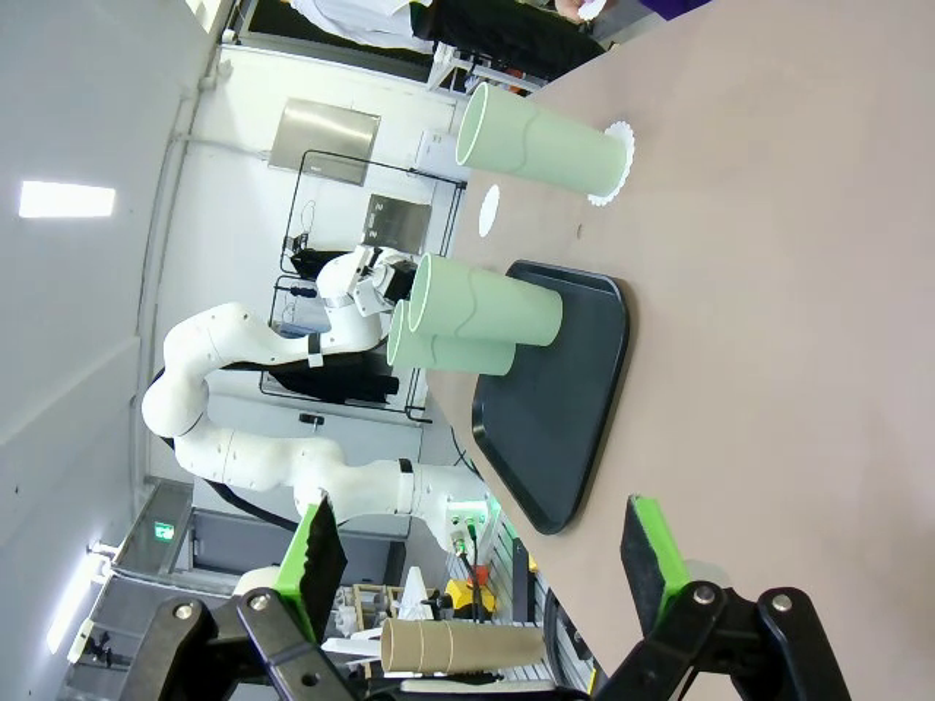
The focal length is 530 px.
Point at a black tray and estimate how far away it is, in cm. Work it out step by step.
Position in the image: (541, 415)
Endpoints: (516, 498), (577, 271)
Apparent size = √((577 - 516)² + (498 - 271)²) = 235 px
Physical size ≈ 26.4 cm
Depth = focal length × physical size / apparent size = 530 × 26.4 / 235 = 59.5 cm
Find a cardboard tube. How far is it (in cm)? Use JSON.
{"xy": [449, 646], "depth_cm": 70.6}
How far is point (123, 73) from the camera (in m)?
2.26
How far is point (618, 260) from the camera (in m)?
0.49
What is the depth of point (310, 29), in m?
3.71
